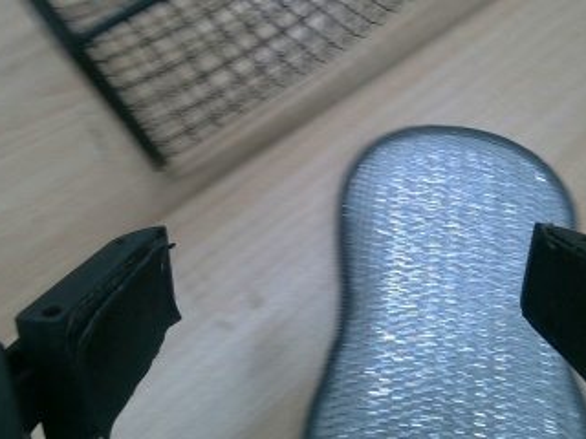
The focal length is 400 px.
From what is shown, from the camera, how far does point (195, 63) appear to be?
0.223m

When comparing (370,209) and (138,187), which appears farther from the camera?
(138,187)

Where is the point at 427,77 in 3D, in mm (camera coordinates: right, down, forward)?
(71, -75, 208)

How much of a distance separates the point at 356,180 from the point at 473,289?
6.7 cm

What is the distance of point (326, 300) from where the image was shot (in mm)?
169

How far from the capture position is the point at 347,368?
5.88 inches

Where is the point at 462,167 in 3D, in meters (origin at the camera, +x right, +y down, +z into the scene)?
(0.077, -0.024, 0.177)

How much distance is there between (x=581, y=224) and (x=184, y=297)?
0.179 meters

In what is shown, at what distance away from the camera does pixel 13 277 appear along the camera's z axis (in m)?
0.184

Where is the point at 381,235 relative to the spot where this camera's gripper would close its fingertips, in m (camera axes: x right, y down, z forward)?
(0.024, -0.001, 0.054)

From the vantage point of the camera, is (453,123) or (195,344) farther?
(453,123)

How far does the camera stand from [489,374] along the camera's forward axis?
0.144 metres

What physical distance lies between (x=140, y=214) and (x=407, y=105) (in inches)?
5.66

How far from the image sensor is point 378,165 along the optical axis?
17.9 cm

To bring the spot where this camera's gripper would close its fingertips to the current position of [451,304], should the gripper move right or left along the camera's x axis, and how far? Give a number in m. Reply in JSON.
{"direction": "right", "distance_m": 0.049}

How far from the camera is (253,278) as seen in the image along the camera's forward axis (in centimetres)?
17.5

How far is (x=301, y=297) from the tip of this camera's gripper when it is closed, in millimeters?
64

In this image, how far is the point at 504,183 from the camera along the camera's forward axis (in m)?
0.173

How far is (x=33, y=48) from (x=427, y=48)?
22.8 centimetres

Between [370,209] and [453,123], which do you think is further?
[453,123]

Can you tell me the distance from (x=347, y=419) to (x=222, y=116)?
0.503ft

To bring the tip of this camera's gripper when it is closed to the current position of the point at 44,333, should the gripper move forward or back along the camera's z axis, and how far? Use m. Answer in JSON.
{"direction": "back", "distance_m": 0.054}

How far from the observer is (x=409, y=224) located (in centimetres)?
16.8

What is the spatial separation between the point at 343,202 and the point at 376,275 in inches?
1.44

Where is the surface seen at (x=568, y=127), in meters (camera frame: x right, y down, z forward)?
(0.136, -0.046, 0.191)

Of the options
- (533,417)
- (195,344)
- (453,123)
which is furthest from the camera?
(453,123)

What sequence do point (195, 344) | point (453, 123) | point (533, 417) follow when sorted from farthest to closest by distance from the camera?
point (453, 123)
point (195, 344)
point (533, 417)
